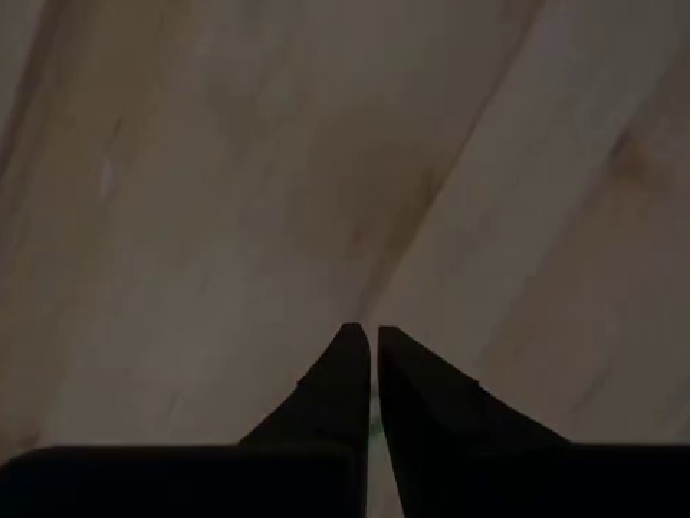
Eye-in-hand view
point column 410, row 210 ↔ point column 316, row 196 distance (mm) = 32
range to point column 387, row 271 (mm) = 166
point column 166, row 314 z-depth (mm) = 166
